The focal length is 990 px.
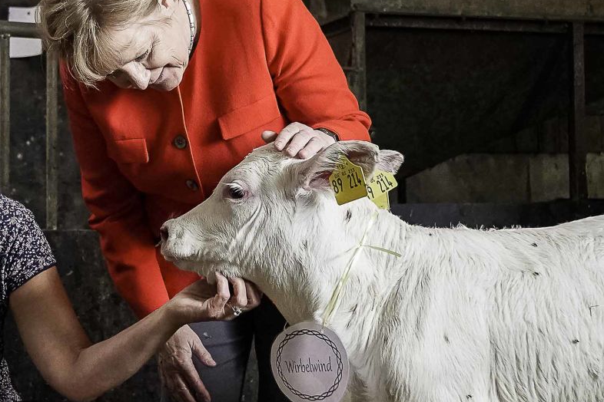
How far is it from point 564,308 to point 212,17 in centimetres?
110

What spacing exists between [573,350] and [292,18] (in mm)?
1033

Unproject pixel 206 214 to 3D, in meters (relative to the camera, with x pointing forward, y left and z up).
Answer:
(2.25, 0.22, -0.03)

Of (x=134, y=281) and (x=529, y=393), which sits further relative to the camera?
(x=134, y=281)

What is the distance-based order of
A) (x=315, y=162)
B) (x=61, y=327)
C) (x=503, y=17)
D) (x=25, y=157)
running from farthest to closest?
(x=25, y=157) > (x=503, y=17) > (x=61, y=327) > (x=315, y=162)

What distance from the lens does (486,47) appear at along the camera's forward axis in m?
5.30

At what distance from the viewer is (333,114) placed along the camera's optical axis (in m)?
2.46

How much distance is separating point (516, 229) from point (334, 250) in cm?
55

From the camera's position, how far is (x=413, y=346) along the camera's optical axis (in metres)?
2.19

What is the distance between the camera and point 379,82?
17.2 ft

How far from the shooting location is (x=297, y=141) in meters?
2.21

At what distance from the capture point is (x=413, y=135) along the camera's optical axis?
565 cm

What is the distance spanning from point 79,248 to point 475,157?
432 cm

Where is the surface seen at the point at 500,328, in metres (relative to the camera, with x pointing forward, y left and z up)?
(2.29, -0.45, -0.29)

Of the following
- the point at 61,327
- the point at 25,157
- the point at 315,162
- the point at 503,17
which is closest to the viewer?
the point at 315,162

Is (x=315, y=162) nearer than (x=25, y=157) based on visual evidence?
Yes

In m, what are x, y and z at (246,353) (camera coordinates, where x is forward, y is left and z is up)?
(2.67, 0.15, -0.41)

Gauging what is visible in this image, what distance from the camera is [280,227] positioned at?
223 cm

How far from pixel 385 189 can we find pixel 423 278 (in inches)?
8.8

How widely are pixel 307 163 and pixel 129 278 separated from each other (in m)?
0.80

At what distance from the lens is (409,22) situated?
5.03 metres

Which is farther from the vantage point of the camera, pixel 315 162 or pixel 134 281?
pixel 134 281

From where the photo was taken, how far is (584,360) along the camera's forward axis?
2.31 m
